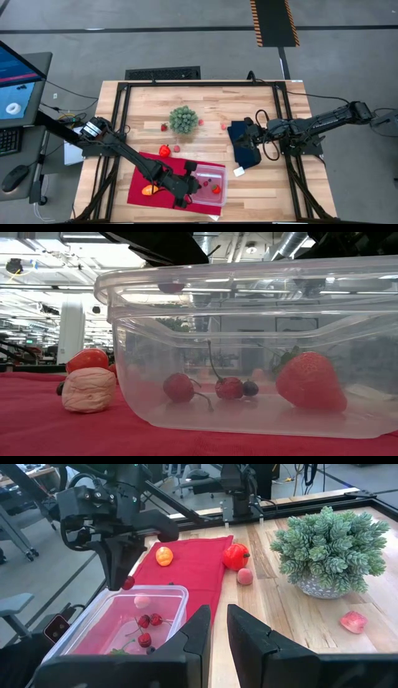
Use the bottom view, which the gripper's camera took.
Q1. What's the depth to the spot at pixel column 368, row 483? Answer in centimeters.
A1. 305.1 centimeters

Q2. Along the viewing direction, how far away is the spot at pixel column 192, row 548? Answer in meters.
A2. 0.570 meters

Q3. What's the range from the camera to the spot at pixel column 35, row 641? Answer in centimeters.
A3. 33.6 centimeters

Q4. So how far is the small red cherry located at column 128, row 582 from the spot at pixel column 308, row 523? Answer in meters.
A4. 0.286 meters

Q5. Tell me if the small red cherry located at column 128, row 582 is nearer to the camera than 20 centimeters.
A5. no

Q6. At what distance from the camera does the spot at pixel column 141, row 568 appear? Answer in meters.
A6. 0.539 meters

